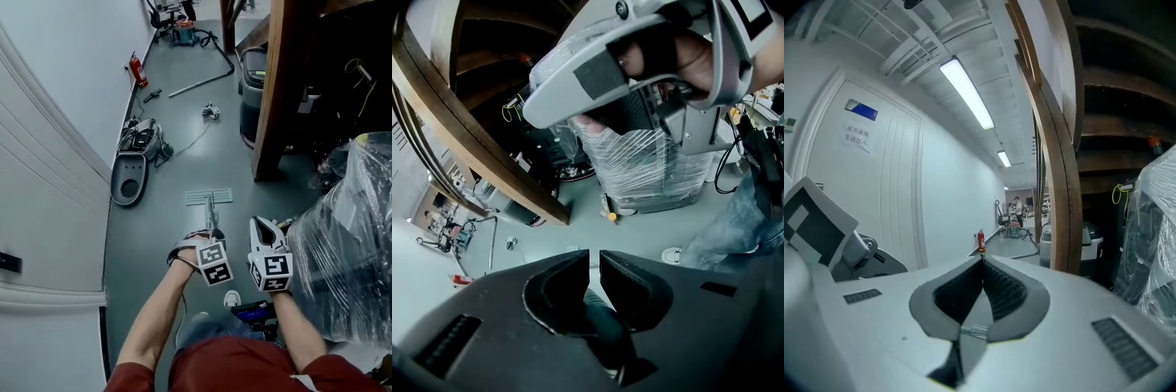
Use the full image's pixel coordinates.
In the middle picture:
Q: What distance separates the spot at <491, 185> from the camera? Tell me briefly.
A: Maybe 85.7 cm.
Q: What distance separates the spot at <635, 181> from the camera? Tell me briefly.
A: Maybe 63.4 cm.
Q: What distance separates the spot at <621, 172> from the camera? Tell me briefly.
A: Maybe 59.0 cm.
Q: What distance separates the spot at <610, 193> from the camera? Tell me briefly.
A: Maybe 80.9 cm.
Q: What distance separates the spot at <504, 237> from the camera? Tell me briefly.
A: Maybe 160.8 cm.
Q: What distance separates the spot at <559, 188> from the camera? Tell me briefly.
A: Maybe 161.4 cm.
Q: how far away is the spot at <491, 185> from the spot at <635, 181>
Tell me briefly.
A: ~114.9 cm
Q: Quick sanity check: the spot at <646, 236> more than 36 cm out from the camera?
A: yes
